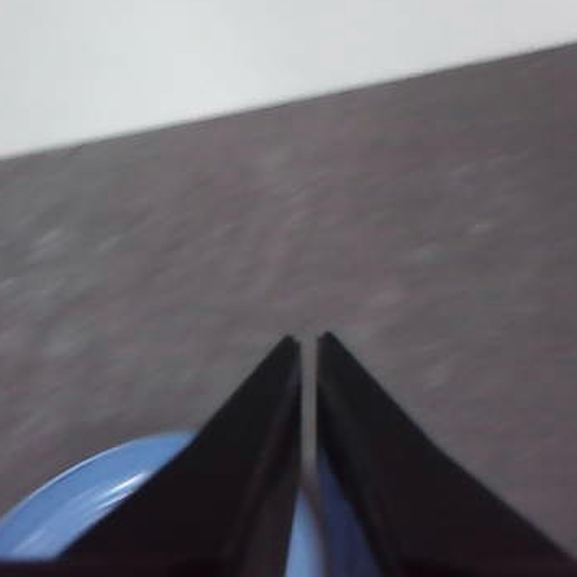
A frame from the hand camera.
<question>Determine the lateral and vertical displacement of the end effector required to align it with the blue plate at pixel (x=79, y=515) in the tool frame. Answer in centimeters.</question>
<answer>12.3 cm left; 24.3 cm down</answer>
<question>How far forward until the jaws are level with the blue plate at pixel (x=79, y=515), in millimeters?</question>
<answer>around 207 mm</answer>
